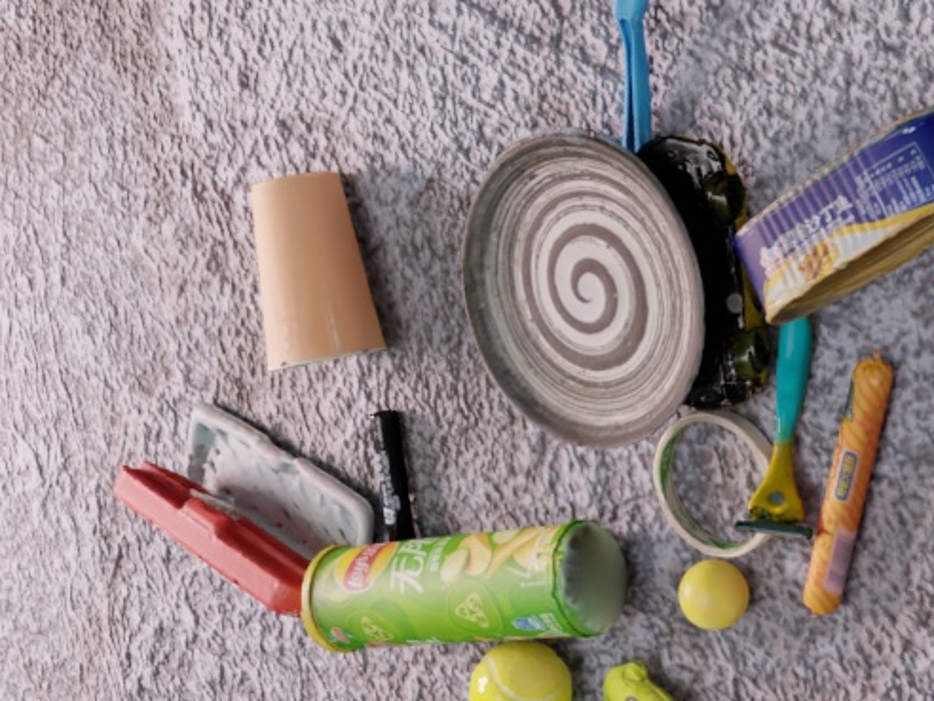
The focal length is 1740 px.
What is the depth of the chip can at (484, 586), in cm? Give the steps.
Opposite edges: (301, 596), (628, 576)
Physical size across the line of sight ≈ 20.6 cm
Apparent size = √((628 − 301)² + (596 − 576)²) = 328 px
Depth = focal length × physical size / apparent size = 1740 × 20.6 / 328 = 109.3 cm
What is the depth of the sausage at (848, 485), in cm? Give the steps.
Opposite edges: (877, 352), (816, 615)
Physical size across the line of sight ≈ 14.5 cm
Apparent size = √((877 − 816)² + (615 − 352)²) = 270 px
Depth = focal length × physical size / apparent size = 1740 × 14.5 / 270 = 93.4 cm
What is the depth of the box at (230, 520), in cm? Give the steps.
Opposite edges: (192, 409), (373, 539)
Physical size across the line of sight ≈ 15.9 cm
Apparent size = √((373 − 192)² + (539 − 409)²) = 223 px
Depth = focal length × physical size / apparent size = 1740 × 15.9 / 223 = 124.1 cm
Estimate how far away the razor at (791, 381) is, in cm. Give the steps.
Opposite edges: (781, 324), (778, 533)
Physical size across the line of sight ≈ 11.4 cm
Apparent size = √((781 − 778)² + (533 − 324)²) = 209 px
Depth = focal length × physical size / apparent size = 1740 × 11.4 / 209 = 94.9 cm
